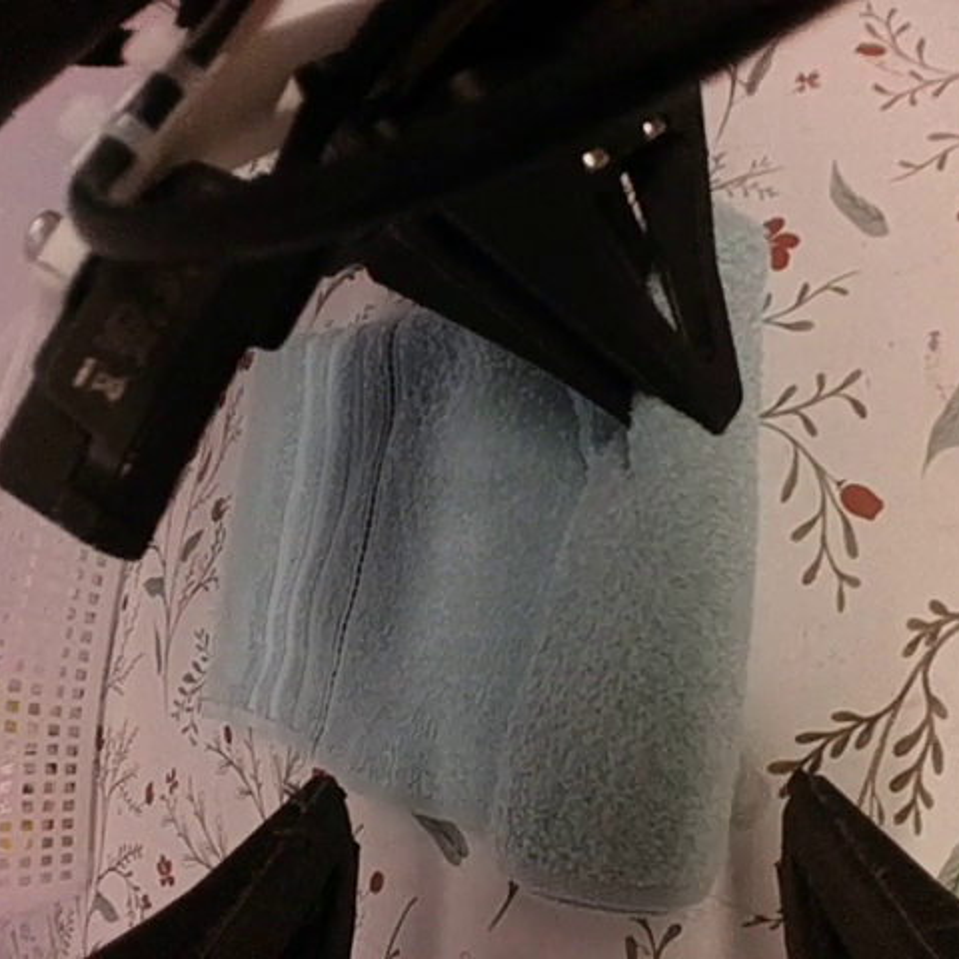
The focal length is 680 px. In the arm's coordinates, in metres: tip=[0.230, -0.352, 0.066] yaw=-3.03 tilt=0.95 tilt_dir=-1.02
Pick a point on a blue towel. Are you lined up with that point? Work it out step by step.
Blue towel: at (498, 634)
Going straight down, the gripper lands at: (620, 803)
Offset right in the picture ≈ -0.054 m
Offset up in the picture ≈ 0.039 m
Picture right, in the arm's axes = (cos(yaw), sin(yaw)) = (cos(-3.03), sin(-3.03)) = (-0.994, -0.111)
Picture up, in the arm's axes = (-sin(yaw), cos(yaw)) = (0.111, -0.994)
Move = offset right × picture right + offset up × picture up = -0.054 × (-0.994, -0.111) + 0.039 × (0.111, -0.994) = (0.058, -0.033) m
New position = tip + move = (0.230, -0.352) + (0.058, -0.033) = (0.288, -0.385) m
Length of the move = √(0.058² + (-0.033)²) = 0.067 m
Lined up (within 0.02 m)? 0.067 ≥ 0.02, so no
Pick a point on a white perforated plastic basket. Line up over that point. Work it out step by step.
White perforated plastic basket: at (22, 598)
Going straight down, the gripper lands at: (620, 803)
Offset right in the picture ≈ -0.311 m
Offset up in the picture ≈ 0.051 m
Picture right, in the arm's axes = (cos(yaw), sin(yaw)) = (cos(-3.03), sin(-3.03)) = (-0.994, -0.111)
Picture up, in the arm's axes = (-sin(yaw), cos(yaw)) = (0.111, -0.994)
Move = offset right × picture right + offset up × picture up = -0.311 × (-0.994, -0.111) + 0.051 × (0.111, -0.994) = (0.315, -0.016) m
New position = tip + move = (0.230, -0.352) + (0.315, -0.016) = (0.545, -0.368) m
Length of the move = √(0.315² + (-0.016)²) = 0.315 m
Lined up before moving (within 0.02 m)? 0.315 ≥ 0.02, so no
